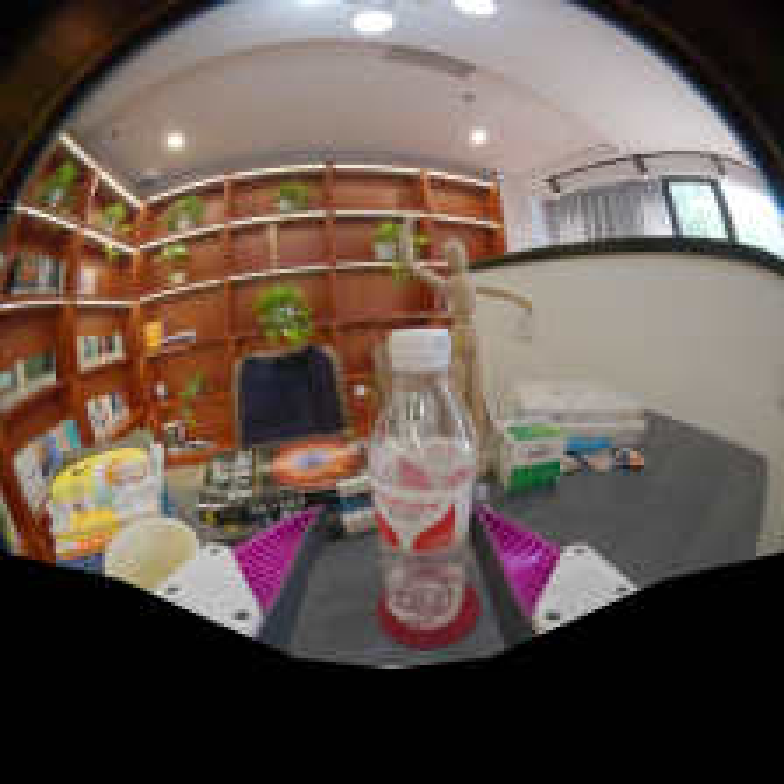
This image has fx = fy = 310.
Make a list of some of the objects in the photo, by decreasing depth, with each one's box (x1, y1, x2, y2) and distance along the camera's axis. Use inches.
1. green potted plant: [374, 220, 430, 287], 81.7 in
2. green potted plant: [175, 371, 210, 430], 78.8 in
3. green potted plant: [256, 284, 315, 346], 76.7 in
4. green potted plant: [273, 178, 312, 214], 71.7 in
5. book: [144, 322, 161, 354], 70.4 in
6. green potted plant: [154, 242, 189, 284], 65.0 in
7. green potted plant: [161, 196, 206, 231], 61.4 in
8. book: [514, 382, 644, 424], 18.2 in
9. wooden mannequin figure: [399, 217, 536, 480], 14.3 in
10. book: [196, 430, 368, 522], 14.0 in
11. green and white box: [494, 416, 567, 490], 13.8 in
12. red round coaster: [378, 584, 480, 648], 7.1 in
13. clear plastic bottle: [368, 329, 476, 630], 5.6 in

